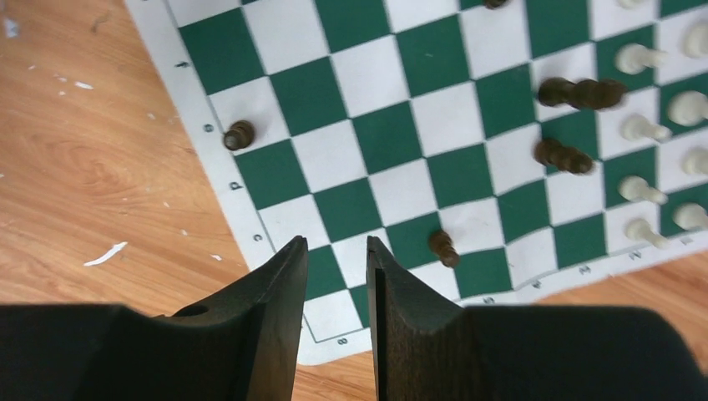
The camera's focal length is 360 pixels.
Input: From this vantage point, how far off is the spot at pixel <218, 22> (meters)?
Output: 0.193 meters or so.
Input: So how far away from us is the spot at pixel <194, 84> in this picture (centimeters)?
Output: Estimated at 20.2 centimeters.
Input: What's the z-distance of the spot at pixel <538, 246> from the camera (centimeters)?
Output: It's about 25.0 centimeters away.
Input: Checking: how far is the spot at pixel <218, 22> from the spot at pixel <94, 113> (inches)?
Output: They're about 3.5 inches apart.
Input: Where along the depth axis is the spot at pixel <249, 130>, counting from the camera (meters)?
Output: It's 0.206 meters away.
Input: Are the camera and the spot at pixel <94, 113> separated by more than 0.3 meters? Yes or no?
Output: no
